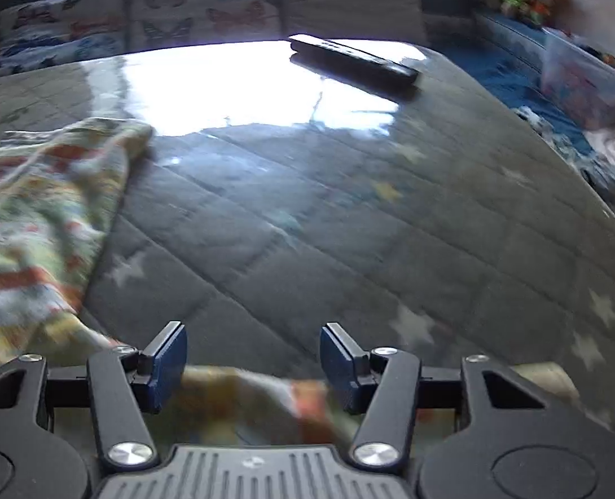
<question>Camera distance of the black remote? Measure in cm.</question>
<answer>42.7 centimeters.</answer>
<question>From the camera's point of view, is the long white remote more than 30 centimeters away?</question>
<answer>I don't see any long white remote in this image.</answer>
